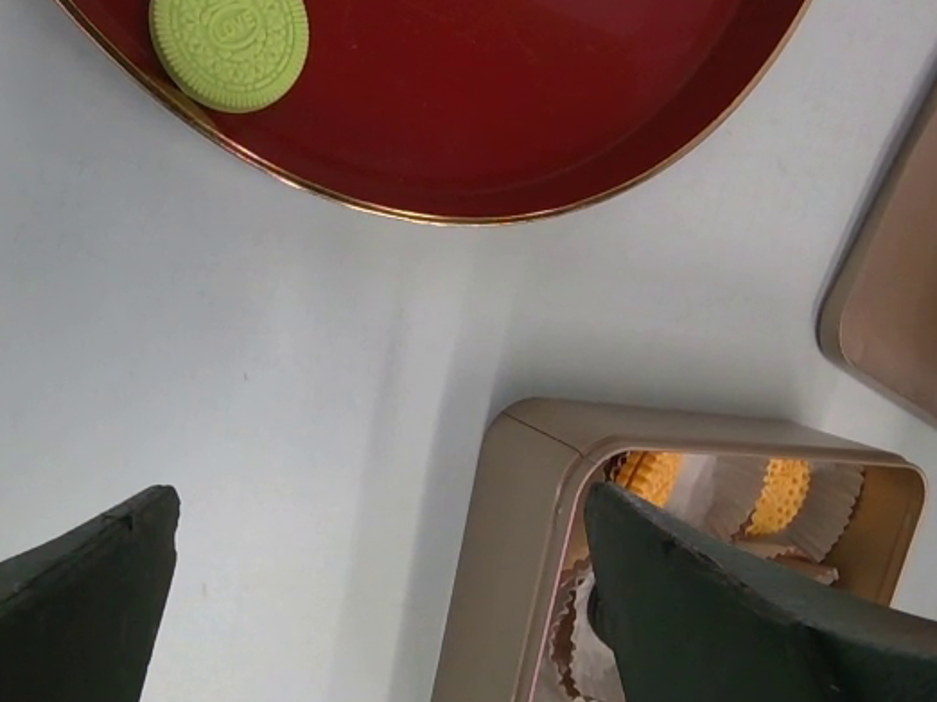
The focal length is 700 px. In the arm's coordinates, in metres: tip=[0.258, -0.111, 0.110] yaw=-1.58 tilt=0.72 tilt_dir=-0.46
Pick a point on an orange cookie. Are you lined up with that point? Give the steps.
Orange cookie: at (783, 496)
Spot straight below the gripper: (279, 403)
Error right in the image ~ 0.231 m
Error up in the image ~ -0.062 m
Image right, in the arm's axes = (cos(yaw), sin(yaw)) = (cos(-1.58), sin(-1.58)) = (-0.009, -1.000)
Image up, in the arm's axes = (-sin(yaw), cos(yaw)) = (1.000, -0.009)
Move = error right * image right + error up * image up = 0.231 * (-0.009, -1.000) + (-0.062) * (1.000, -0.009) = (-0.064, -0.230) m
Target = tip + move = (0.258, -0.111) + (-0.064, -0.230) = (0.194, -0.341) m
Distance to move = sqrt((-0.064)**2 + (-0.230)**2) = 0.239 m
Lined up (within 0.02 m)? 0.239 >= 0.02, so no
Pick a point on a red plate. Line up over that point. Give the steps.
Red plate: at (451, 101)
Spot straight below the gripper: (279, 403)
Error right in the image ~ 0.061 m
Error up in the image ~ 0.100 m
Image right, in the arm's axes = (cos(yaw), sin(yaw)) = (cos(-1.58), sin(-1.58)) = (-0.009, -1.000)
Image up, in the arm's axes = (-sin(yaw), cos(yaw)) = (1.000, -0.009)
Move = error right * image right + error up * image up = 0.061 * (-0.009, -1.000) + 0.100 * (1.000, -0.009) = (0.099, -0.062) m
Target = tip + move = (0.258, -0.111) + (0.099, -0.062) = (0.357, -0.173) m
Distance to move = sqrt(0.099**2 + (-0.062)**2) = 0.117 m
Already lined up (within 0.02 m)? 0.117 >= 0.02, so no
